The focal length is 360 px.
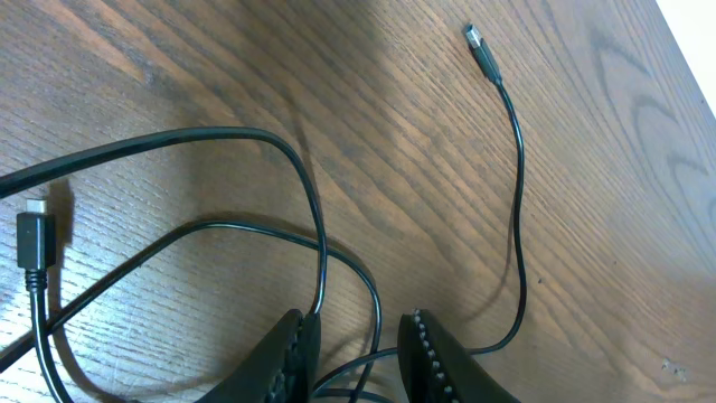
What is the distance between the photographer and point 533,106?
28.9 centimetres

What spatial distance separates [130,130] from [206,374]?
12.5cm

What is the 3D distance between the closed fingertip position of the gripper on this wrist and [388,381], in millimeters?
171

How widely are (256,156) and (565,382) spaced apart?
0.355 metres

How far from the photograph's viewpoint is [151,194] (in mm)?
166

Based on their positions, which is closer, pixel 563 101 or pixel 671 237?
pixel 563 101

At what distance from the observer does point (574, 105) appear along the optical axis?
31.6 centimetres

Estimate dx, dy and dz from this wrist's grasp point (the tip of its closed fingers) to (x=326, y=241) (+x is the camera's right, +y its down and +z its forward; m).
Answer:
(-0.019, -0.011, 0.114)

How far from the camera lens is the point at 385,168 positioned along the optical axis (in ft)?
0.744

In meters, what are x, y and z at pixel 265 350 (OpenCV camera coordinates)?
(-0.019, 0.029, 0.070)

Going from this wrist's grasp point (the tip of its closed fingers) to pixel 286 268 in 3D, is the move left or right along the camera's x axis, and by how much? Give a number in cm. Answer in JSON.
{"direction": "left", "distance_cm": 4.0}

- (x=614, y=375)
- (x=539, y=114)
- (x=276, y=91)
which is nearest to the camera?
(x=276, y=91)

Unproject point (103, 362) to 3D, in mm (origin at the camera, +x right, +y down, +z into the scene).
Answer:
(-116, 72, 162)

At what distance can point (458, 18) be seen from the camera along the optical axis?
245 millimetres

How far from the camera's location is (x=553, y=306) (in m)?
0.325

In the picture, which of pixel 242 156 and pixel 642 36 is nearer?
pixel 242 156

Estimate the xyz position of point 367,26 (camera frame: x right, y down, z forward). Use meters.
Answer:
(0.004, -0.103, 0.213)

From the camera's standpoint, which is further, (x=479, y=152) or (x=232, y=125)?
(x=479, y=152)

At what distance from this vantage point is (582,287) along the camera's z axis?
0.345m

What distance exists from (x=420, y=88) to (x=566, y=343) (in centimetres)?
28.0

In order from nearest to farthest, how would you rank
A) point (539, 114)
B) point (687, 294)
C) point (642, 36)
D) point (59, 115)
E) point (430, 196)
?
1. point (59, 115)
2. point (430, 196)
3. point (539, 114)
4. point (642, 36)
5. point (687, 294)

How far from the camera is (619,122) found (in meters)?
0.353

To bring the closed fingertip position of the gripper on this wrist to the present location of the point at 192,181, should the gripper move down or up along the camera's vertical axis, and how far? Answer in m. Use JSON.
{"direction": "up", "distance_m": 0.044}

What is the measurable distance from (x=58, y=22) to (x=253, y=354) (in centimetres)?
16.3

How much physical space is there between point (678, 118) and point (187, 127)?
20.16 inches

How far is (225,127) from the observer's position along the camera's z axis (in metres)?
0.179

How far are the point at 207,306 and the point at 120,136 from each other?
89mm
